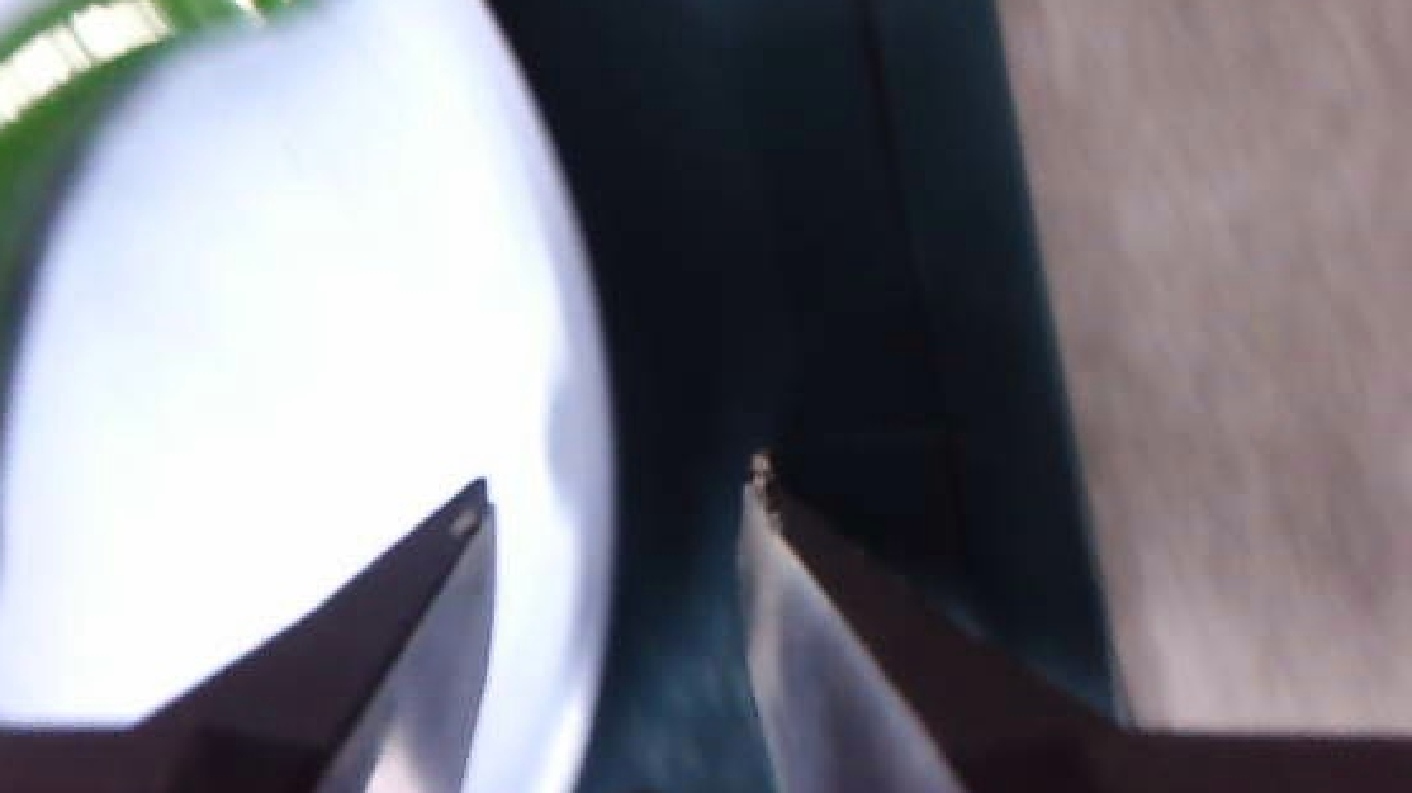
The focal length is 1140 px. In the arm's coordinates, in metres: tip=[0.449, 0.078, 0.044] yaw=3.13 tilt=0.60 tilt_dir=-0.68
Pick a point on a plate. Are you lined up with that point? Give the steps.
Plate: at (310, 317)
Going straight down, the gripper lands at: (707, 526)
Gap right in the image ≈ -0.059 m
Gap up in the image ≈ 0.024 m
Image right, in the arm's axes = (cos(yaw), sin(yaw)) = (cos(3.13), sin(3.13)) = (-1.000, 0.012)
Image up, in the arm's axes = (-sin(yaw), cos(yaw)) = (-0.012, -1.000)
Move = gap right × image right + gap up × image up = -0.059 × (-1.000, 0.012) + 0.024 × (-0.012, -1.000) = (0.059, -0.025) m
New position = tip + move = (0.449, 0.078) + (0.059, -0.025) = (0.508, 0.053) m
Distance to move = √(0.059² + (-0.025)²) = 0.064 m
Lined up (within 0.02 m)? 0.064 ≥ 0.02, so no
